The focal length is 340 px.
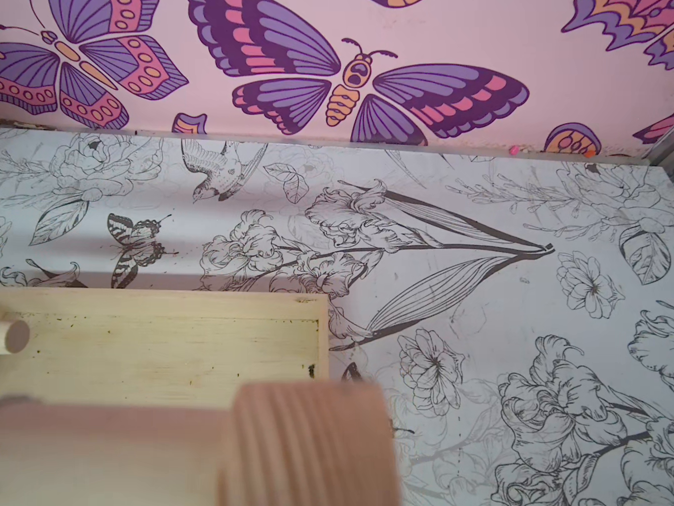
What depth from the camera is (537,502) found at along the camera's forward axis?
256 mm

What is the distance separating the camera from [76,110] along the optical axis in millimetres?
409

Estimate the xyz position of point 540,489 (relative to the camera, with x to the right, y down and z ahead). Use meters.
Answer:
(0.142, 0.156, 0.261)

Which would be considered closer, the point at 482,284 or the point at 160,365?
the point at 160,365

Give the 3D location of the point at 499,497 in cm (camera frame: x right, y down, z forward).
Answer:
(11.2, 16.0, 25.6)

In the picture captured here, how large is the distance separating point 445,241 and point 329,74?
216 mm

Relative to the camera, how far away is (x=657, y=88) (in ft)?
1.298

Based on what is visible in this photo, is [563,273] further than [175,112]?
No

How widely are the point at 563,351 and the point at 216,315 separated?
30.2 centimetres

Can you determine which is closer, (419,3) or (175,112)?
(419,3)

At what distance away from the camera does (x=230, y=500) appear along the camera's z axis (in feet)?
0.214

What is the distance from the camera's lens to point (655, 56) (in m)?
0.368

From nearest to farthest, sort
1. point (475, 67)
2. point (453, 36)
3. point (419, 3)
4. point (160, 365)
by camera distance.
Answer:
point (160, 365)
point (419, 3)
point (453, 36)
point (475, 67)

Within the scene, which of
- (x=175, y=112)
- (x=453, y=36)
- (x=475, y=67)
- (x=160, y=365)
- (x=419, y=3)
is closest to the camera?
(x=160, y=365)

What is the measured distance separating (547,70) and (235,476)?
1.492 ft

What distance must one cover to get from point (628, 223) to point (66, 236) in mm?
596

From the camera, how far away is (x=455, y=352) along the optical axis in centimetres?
30.4

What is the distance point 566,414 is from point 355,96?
351 mm

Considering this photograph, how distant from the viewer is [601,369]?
1.013 ft

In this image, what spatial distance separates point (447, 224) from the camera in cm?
37.1

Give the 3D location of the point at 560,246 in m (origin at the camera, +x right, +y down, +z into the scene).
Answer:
(0.225, -0.007, 0.368)

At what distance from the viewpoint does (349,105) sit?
1.352ft

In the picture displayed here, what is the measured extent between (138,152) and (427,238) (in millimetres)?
355
